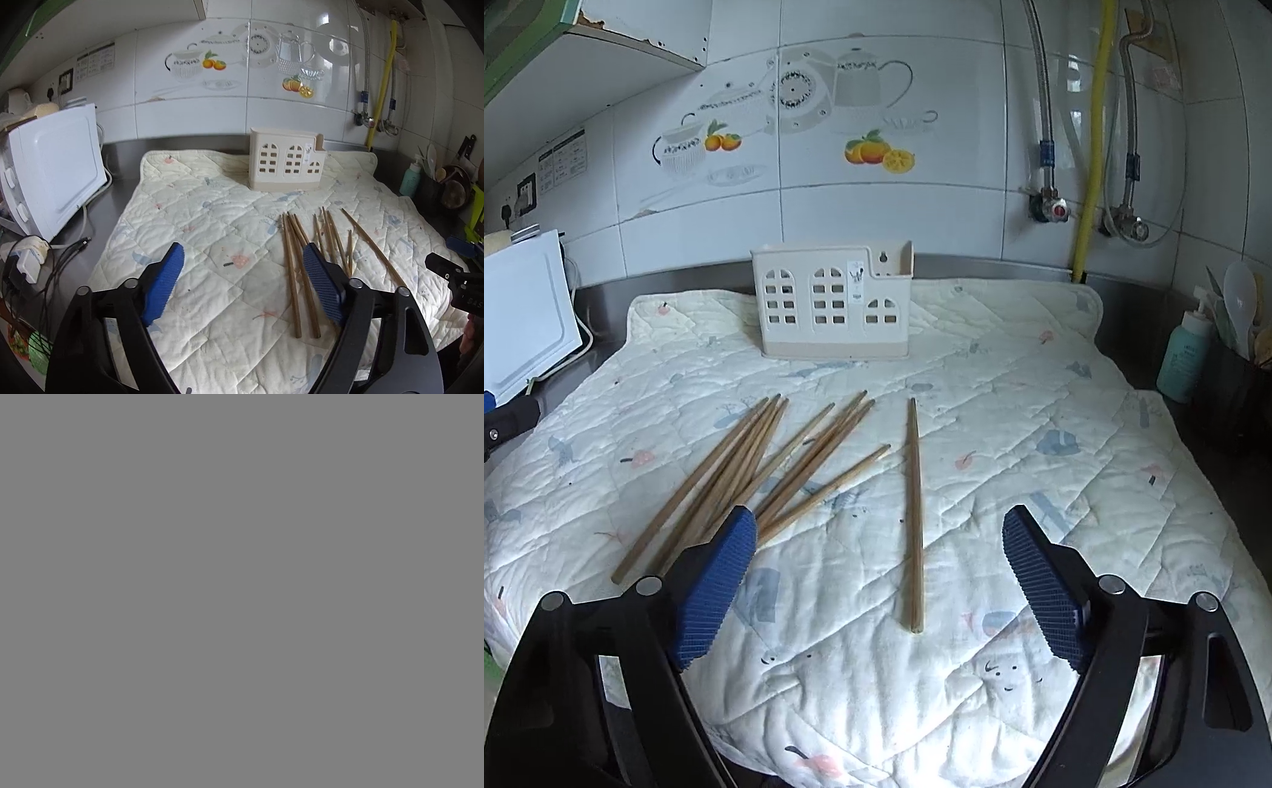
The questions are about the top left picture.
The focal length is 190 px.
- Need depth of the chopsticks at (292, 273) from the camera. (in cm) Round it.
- The camera is 24 cm from the chopsticks at (292, 273).
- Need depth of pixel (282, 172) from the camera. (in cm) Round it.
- The camera is 44 cm from pixel (282, 172).
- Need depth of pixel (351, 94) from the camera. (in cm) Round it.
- The camera is 47 cm from pixel (351, 94).
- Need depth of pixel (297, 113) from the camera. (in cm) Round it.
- The camera is 50 cm from pixel (297, 113).
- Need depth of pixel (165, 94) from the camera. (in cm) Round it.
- The camera is 44 cm from pixel (165, 94).
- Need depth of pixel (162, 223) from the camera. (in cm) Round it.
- The camera is 32 cm from pixel (162, 223).
